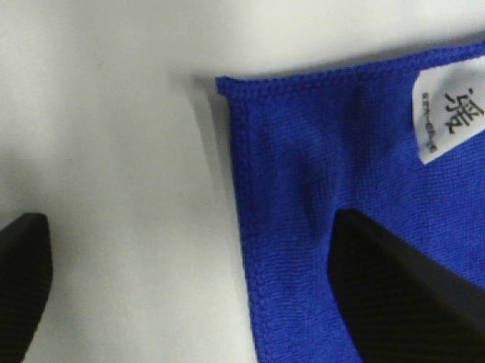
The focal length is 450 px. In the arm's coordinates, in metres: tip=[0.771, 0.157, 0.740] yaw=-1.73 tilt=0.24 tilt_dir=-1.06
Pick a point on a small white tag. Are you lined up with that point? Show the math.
Small white tag: at (449, 92)
Spot straight below the gripper: (180, 225)
Offset right in the image ≈ 0.078 m
Offset up in the image ≈ 0.040 m
Image right, in the arm's axes = (cos(yaw), sin(yaw)) = (cos(-1.73), sin(-1.73)) = (-0.159, -0.987)
Image up, in the arm's axes = (-sin(yaw), cos(yaw)) = (0.987, -0.159)
Move = offset right * image right + offset up * image up = 0.078 * (-0.159, -0.987) + 0.040 * (0.987, -0.159) = (0.027, -0.083) m
Target = tip + move = (0.771, 0.157) + (0.027, -0.083) = (0.798, 0.074) m
Distance to move = sqrt(0.027^2 + (-0.083)^2) = 0.087 m
Lined up (within 0.02 m)? 0.087 >= 0.02, so no
